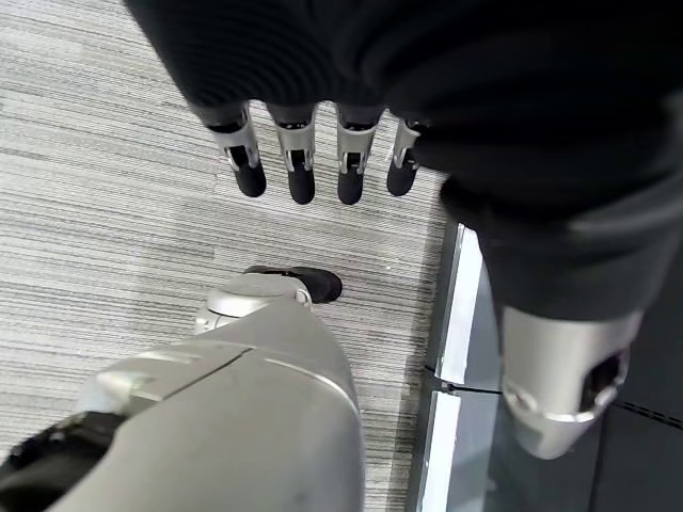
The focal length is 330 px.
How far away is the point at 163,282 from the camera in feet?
1.94

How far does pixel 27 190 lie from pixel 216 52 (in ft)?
2.34

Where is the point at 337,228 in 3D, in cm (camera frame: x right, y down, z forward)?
(-2.1, -9.1, 65.2)

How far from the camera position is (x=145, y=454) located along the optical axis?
0.07 m

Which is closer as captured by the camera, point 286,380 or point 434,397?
point 286,380

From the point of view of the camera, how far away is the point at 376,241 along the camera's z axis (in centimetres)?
66.7

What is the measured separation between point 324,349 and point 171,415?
0.11 meters

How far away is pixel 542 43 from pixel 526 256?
3.1 centimetres

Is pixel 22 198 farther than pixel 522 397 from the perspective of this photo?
Yes

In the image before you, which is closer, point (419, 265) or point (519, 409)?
point (519, 409)

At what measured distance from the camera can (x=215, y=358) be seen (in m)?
0.12

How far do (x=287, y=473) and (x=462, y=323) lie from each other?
0.49 meters

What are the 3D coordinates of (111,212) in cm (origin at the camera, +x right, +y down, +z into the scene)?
(-40.9, -10.7, 57.9)

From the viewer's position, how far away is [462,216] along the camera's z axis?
68mm

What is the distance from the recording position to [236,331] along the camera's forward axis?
0.17m

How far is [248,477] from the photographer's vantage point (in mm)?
75

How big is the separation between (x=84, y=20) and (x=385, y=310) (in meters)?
0.75

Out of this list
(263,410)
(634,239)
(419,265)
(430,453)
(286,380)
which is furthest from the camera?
(419,265)

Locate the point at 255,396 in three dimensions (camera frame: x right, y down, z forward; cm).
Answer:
(-2.9, 3.8, 10.4)

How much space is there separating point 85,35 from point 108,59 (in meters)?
0.06

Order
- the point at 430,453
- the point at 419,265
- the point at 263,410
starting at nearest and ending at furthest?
the point at 263,410, the point at 430,453, the point at 419,265

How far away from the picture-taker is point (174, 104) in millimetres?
600

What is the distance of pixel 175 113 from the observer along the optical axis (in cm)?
60.1
